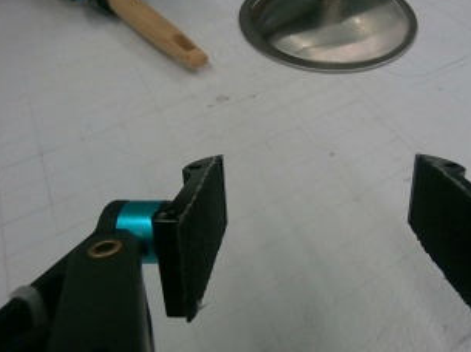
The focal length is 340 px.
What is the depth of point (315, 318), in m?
0.144
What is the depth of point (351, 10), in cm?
26.8
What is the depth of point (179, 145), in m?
0.201
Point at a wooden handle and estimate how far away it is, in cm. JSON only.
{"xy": [141, 17], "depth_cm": 24.7}
